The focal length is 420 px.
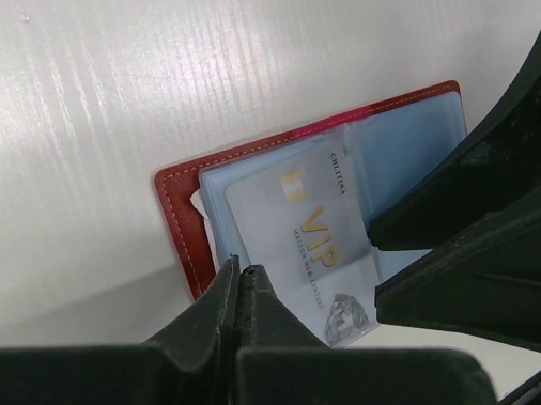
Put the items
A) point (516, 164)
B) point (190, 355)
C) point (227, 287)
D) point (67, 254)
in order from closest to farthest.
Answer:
point (190, 355) → point (227, 287) → point (67, 254) → point (516, 164)

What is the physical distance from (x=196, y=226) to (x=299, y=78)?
0.074 meters

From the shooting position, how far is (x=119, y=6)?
14.2cm

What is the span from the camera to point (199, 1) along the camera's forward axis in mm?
154

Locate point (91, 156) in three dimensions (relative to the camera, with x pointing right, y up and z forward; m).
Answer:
(-0.061, 0.016, 0.143)

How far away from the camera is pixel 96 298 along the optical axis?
14.7 cm

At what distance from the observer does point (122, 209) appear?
14.9 centimetres

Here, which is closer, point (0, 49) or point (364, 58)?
point (0, 49)

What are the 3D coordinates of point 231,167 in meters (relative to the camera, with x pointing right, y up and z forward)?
(-0.014, 0.013, 0.155)

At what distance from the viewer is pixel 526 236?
120 mm

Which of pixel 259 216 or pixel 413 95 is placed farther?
pixel 413 95

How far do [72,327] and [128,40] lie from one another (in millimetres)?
102

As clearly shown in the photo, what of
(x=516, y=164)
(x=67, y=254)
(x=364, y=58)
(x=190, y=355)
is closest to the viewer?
(x=190, y=355)

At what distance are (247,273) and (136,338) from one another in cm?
5.7

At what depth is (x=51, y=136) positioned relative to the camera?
0.449 ft

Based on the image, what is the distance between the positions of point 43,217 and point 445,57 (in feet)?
0.634

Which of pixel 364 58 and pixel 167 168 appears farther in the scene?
pixel 364 58

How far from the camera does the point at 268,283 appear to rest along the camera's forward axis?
0.121 meters

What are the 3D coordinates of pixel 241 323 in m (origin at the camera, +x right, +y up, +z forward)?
(-0.006, -0.026, 0.090)

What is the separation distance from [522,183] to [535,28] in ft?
0.404

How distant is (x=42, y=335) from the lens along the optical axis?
14.0 centimetres

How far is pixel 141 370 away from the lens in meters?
0.036
